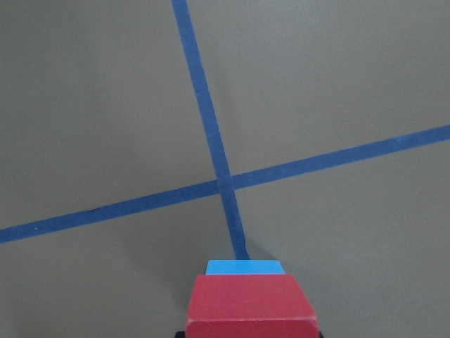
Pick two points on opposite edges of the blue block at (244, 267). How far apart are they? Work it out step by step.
Real size ≈ 4.9 cm
Endpoints: (207, 267), (282, 267)
Size in pixels = 282 - 207 = 75 px
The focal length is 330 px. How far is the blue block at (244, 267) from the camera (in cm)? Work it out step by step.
Distance from the camera = focal length · real size / size in pixels = 330 · 4.9 / 75 = 21.6 cm
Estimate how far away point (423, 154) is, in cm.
22.6
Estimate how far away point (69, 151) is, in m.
0.229
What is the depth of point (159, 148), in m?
0.228
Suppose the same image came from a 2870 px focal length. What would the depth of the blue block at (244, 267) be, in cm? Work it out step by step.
Distance from the camera = focal length · real size / size in pixels = 2870 · 4.9 / 75 = 187.5 cm
